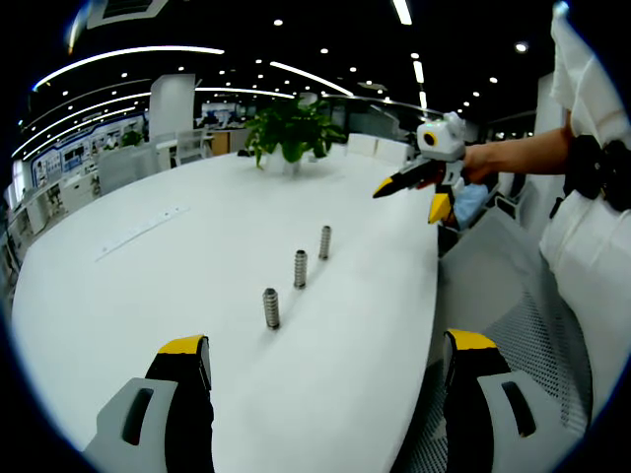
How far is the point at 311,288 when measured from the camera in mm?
291

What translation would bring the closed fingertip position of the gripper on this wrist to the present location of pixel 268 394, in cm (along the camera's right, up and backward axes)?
(-5.6, -9.0, -4.1)

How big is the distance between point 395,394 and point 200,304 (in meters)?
0.259

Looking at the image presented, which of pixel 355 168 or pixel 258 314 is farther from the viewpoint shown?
pixel 355 168

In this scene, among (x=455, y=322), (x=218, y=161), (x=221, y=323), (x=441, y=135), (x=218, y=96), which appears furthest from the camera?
(x=218, y=96)

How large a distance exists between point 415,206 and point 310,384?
0.612m

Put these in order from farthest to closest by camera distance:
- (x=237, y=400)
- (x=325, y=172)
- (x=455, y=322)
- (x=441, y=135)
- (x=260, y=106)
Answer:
1. (x=260, y=106)
2. (x=325, y=172)
3. (x=441, y=135)
4. (x=455, y=322)
5. (x=237, y=400)

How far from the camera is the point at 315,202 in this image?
557 mm

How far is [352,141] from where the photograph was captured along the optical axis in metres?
1.560

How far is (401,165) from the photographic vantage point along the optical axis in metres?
1.363

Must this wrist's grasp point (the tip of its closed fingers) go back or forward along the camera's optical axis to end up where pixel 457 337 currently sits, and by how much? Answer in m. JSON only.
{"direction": "back", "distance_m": 0.032}

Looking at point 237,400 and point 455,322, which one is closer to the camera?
point 237,400

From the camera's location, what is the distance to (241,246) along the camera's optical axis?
0.356m

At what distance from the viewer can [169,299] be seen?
229mm

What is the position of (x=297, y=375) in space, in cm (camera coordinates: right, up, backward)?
(-2.6, -13.8, -17.9)

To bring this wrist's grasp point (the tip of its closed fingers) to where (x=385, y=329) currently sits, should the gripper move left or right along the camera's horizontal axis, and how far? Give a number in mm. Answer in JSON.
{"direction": "right", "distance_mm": 76}

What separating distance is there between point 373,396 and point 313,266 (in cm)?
21.6

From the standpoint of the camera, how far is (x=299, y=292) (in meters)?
0.281

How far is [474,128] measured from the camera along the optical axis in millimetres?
4174

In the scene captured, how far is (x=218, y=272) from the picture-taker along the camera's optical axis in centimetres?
29.2

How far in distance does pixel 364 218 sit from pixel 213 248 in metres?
0.348

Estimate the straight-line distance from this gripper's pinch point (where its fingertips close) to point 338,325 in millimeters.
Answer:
134

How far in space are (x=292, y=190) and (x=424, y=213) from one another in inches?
16.34

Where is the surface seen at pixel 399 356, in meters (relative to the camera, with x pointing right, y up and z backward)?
(0.089, -0.135, -0.205)

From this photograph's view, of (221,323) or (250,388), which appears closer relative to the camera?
(250,388)

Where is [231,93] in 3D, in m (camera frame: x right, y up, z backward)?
(-2.770, 4.434, -4.708)

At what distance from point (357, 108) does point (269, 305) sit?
20.640 ft
